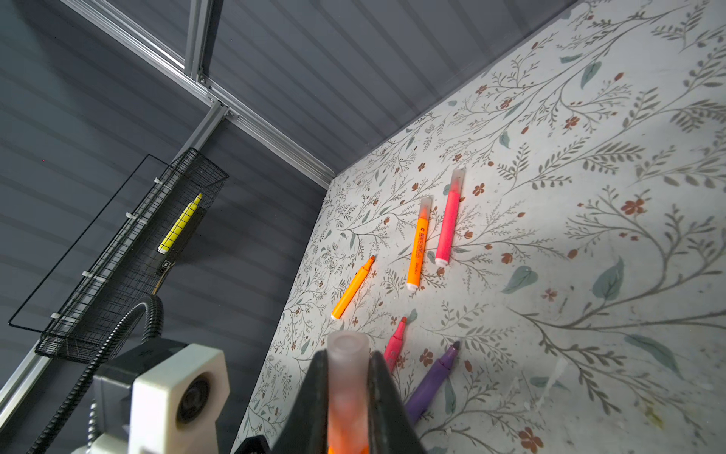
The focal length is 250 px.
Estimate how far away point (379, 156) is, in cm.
61.6
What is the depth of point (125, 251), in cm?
52.5
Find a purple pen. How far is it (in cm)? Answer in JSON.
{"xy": [424, 393], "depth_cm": 24.7}
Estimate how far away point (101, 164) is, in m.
0.548
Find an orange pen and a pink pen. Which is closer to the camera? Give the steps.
Orange pen: pixel (364, 270), depth: about 42.6 cm
Pink pen: pixel (457, 177), depth: about 35.1 cm
Compare the depths: 35.1 < 42.6
Closer to the camera: pink pen
